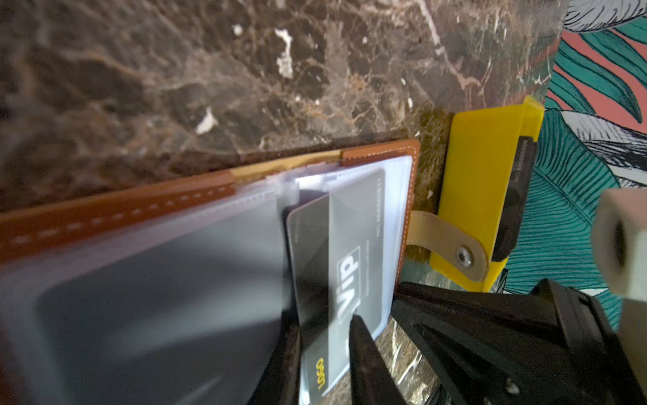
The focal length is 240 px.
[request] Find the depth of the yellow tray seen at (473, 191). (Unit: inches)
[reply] 6.3 inches
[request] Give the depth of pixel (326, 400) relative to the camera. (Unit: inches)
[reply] 5.4 inches
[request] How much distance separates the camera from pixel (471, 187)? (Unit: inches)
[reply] 6.4 inches
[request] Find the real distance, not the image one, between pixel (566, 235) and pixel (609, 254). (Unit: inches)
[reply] 23.5 inches
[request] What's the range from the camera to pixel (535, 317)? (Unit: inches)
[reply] 5.0 inches
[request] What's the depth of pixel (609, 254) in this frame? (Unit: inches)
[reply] 3.8 inches
